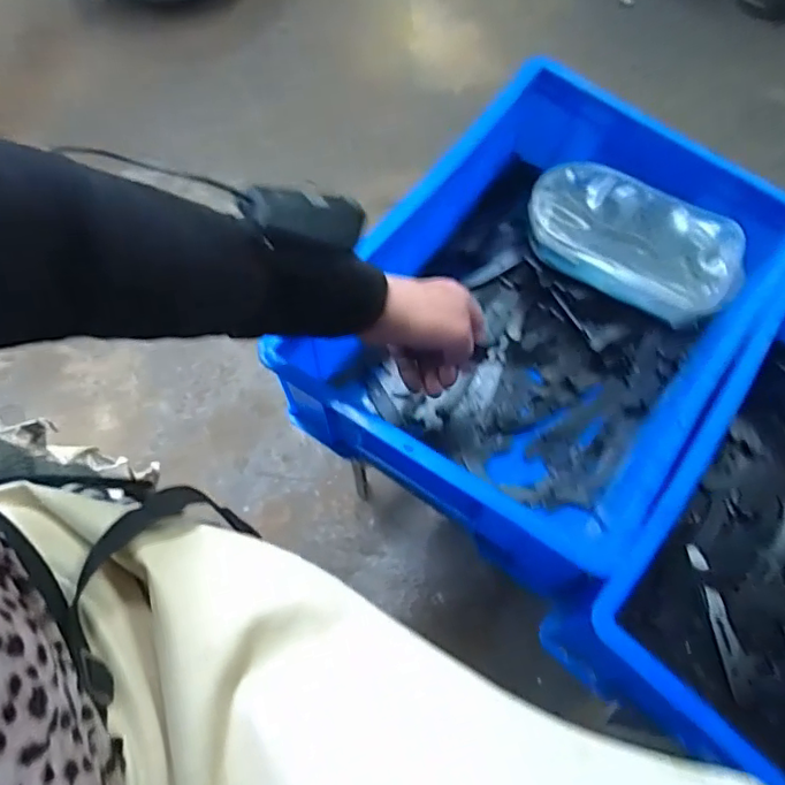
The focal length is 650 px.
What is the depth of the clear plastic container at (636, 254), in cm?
61.9
